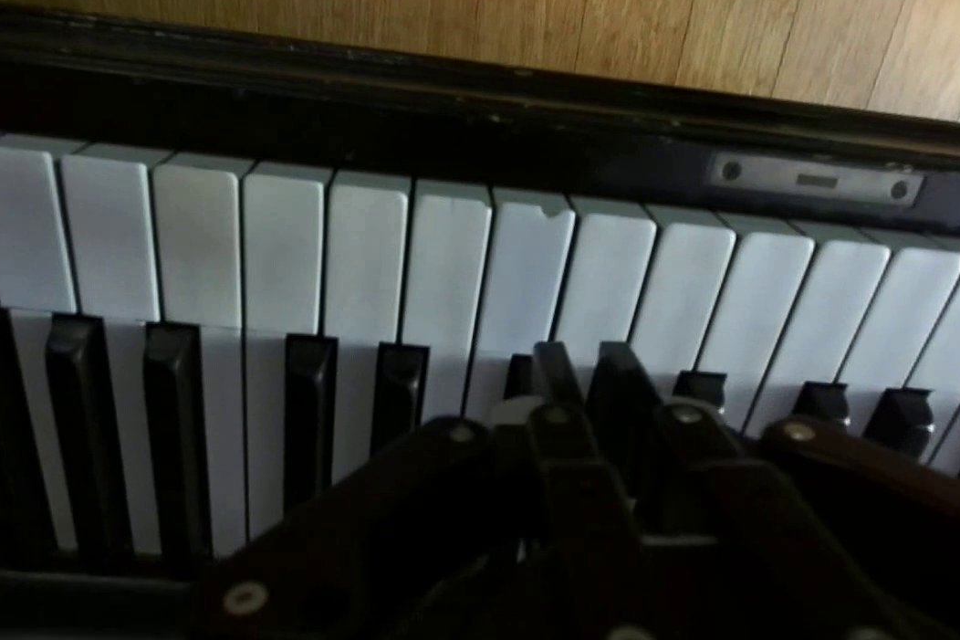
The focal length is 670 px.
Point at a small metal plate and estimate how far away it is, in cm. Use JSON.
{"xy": [742, 171], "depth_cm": 20.2}
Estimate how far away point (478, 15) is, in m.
0.82
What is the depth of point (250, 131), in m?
0.19
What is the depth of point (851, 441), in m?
0.12
